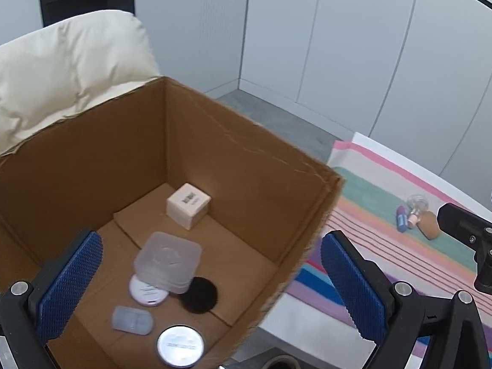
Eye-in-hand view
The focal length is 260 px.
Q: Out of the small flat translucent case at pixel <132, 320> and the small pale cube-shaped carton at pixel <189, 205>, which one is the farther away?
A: The small pale cube-shaped carton.
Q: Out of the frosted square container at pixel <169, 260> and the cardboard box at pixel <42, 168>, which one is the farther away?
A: The frosted square container.
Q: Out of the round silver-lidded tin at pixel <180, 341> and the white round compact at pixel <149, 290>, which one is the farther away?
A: The white round compact.
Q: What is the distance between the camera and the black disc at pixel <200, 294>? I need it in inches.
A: 12.8 in.
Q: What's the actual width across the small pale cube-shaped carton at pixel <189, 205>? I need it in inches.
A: 2.3 in.
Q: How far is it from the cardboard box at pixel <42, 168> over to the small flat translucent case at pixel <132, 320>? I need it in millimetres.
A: 226 mm.
